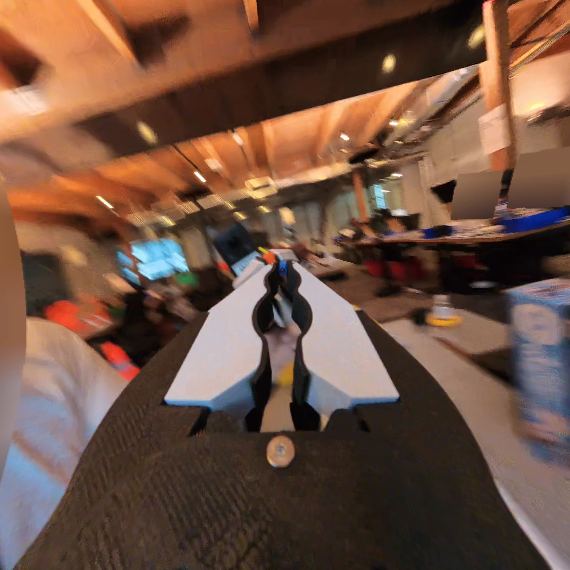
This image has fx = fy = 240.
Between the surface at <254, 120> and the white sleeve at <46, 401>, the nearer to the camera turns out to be the white sleeve at <46, 401>.
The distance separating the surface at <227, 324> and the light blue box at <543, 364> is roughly 36.0 cm.
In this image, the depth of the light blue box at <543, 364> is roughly 26.4 cm.
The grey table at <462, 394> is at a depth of 43.7 cm.
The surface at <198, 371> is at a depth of 7.1 cm.
